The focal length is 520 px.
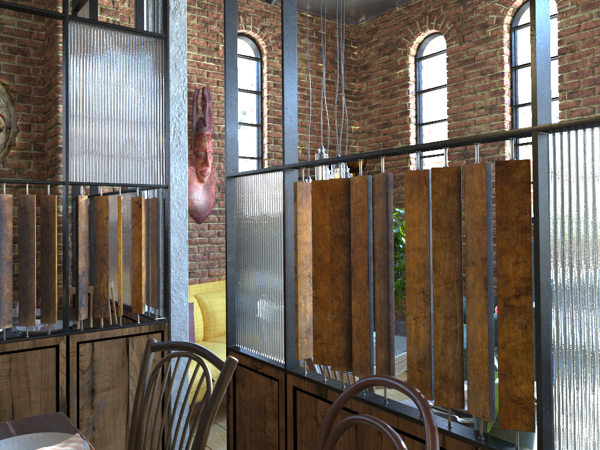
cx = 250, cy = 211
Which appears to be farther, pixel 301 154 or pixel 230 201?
pixel 301 154

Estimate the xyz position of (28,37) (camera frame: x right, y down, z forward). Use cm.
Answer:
(-157, -122, 364)

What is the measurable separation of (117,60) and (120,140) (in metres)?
0.34

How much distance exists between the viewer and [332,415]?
4.05 ft

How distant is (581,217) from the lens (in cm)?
88

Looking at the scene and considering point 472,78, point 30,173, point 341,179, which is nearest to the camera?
point 341,179

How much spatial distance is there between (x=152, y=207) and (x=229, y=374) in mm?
1173

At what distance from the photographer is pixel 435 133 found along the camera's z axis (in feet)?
15.7

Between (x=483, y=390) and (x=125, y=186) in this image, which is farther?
(x=125, y=186)

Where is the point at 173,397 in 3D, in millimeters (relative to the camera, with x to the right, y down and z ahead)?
(-383, 920, 2555)

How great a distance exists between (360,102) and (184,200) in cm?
333

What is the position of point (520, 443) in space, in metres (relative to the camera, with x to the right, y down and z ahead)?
(0.56, 0.48, 1.06)

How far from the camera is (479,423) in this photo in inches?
43.5

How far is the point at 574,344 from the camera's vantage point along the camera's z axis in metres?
0.88

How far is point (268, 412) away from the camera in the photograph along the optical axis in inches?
62.6

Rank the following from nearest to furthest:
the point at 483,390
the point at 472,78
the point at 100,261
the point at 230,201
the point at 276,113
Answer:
the point at 483,390 < the point at 230,201 < the point at 100,261 < the point at 472,78 < the point at 276,113

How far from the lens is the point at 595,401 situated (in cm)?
86

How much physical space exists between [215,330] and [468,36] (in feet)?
10.5

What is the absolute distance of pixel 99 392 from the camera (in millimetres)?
2098

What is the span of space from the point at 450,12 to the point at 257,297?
3866mm

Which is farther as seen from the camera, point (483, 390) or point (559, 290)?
point (483, 390)

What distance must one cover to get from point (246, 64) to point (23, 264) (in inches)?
133

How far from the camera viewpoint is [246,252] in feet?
5.69
